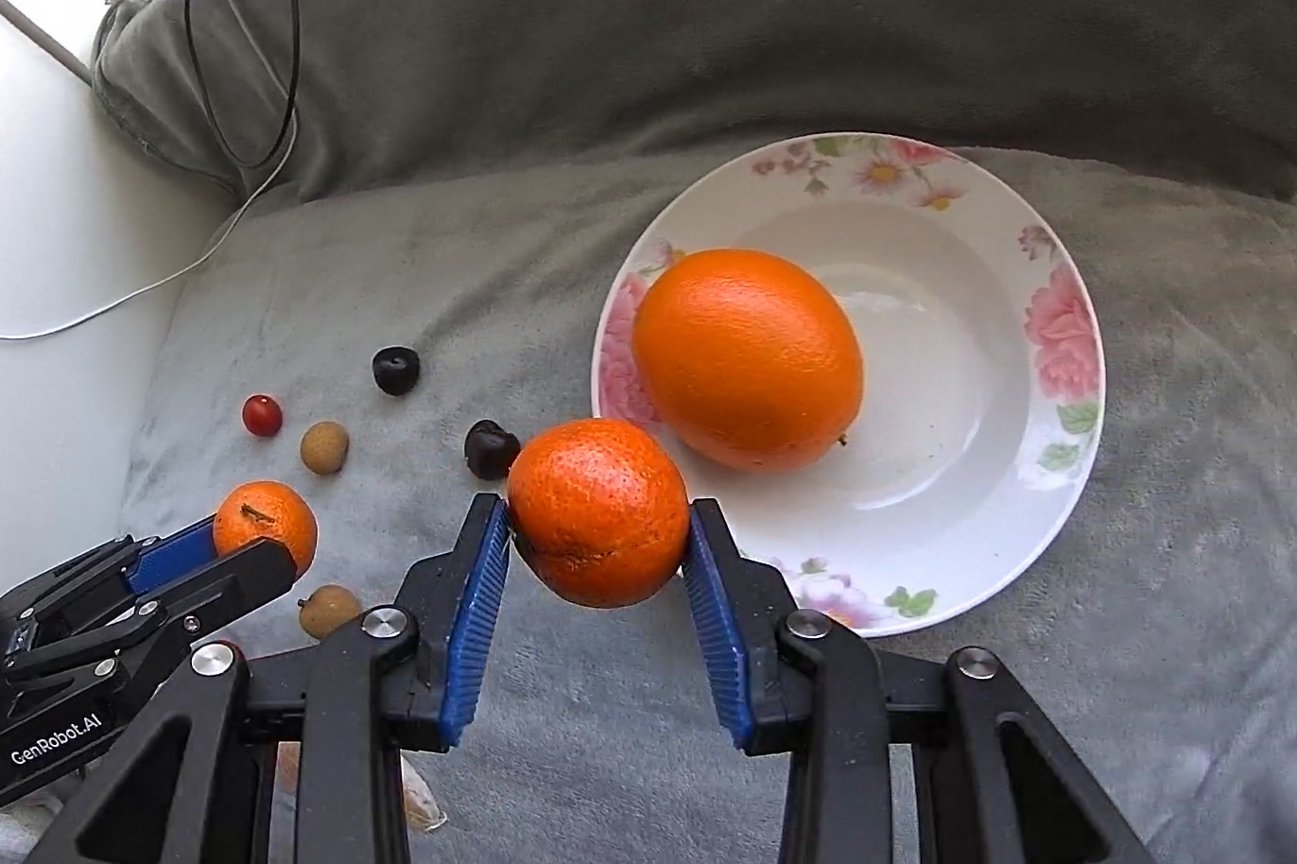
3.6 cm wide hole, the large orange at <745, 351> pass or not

no

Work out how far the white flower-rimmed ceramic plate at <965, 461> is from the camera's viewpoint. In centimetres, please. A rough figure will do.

16

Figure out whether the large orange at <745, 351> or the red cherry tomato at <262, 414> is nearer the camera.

large orange

